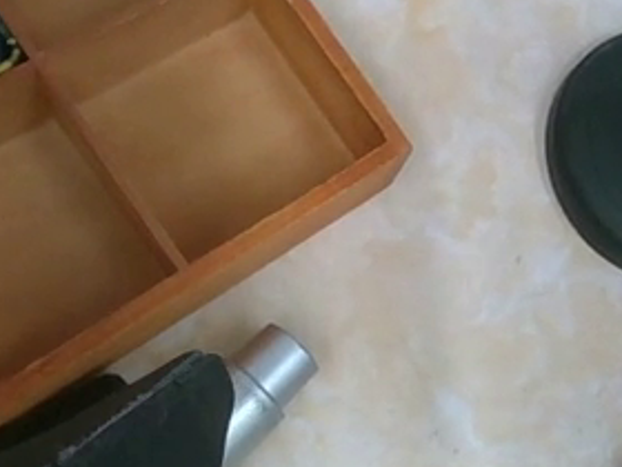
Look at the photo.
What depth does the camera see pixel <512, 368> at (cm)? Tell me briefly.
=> The distance from the camera to pixel <512, 368> is 37.3 cm.
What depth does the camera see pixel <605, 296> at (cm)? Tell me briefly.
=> The distance from the camera to pixel <605, 296> is 38.3 cm.
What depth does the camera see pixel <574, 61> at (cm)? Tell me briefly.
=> The distance from the camera to pixel <574, 61> is 40.6 cm.
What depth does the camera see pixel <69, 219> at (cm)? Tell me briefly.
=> The distance from the camera to pixel <69, 219> is 36.6 cm.
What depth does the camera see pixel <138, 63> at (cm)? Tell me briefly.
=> The distance from the camera to pixel <138, 63> is 37.7 cm.
